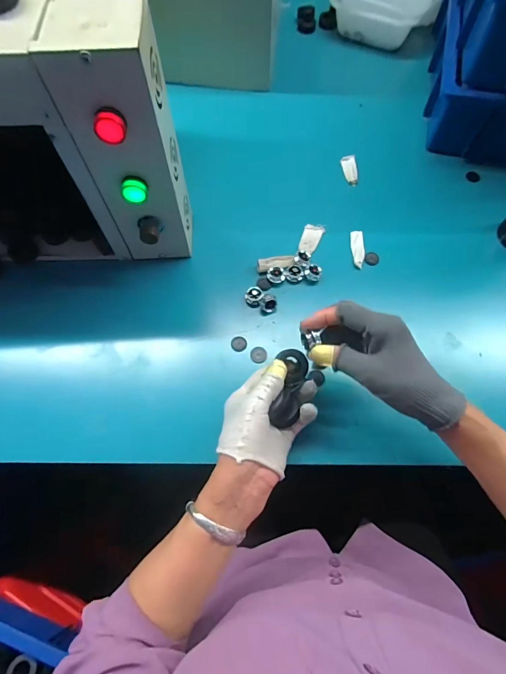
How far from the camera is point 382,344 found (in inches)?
13.35

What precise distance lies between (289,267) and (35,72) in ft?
1.109

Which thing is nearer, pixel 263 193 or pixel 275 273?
pixel 275 273

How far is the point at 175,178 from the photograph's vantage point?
42.5 centimetres

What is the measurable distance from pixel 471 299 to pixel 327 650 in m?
0.906

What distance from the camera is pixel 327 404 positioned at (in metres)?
0.436

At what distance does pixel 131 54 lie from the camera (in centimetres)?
28.5

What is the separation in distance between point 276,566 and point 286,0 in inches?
40.96

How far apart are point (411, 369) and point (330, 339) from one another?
0.290 ft

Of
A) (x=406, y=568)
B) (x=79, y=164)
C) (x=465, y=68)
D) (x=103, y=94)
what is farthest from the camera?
(x=465, y=68)

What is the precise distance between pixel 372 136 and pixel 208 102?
0.319m

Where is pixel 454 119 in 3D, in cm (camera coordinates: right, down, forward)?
(31.2, -33.6, 55.0)

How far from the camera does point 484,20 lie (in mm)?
459

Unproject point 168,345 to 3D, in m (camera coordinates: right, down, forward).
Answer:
(-0.113, 0.011, 0.478)

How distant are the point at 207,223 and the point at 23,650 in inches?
28.73

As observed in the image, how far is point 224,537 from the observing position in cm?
33.8

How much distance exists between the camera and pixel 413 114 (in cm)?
62.8

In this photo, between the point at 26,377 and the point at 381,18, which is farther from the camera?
the point at 381,18

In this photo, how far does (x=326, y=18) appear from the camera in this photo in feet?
2.415

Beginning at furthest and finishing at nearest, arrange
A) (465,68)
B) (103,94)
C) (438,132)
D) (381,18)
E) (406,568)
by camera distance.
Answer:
1. (381,18)
2. (438,132)
3. (465,68)
4. (406,568)
5. (103,94)

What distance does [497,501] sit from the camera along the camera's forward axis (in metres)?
0.353

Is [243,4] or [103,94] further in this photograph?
[243,4]

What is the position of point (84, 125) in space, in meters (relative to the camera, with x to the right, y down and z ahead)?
(-0.158, -0.199, 0.334)
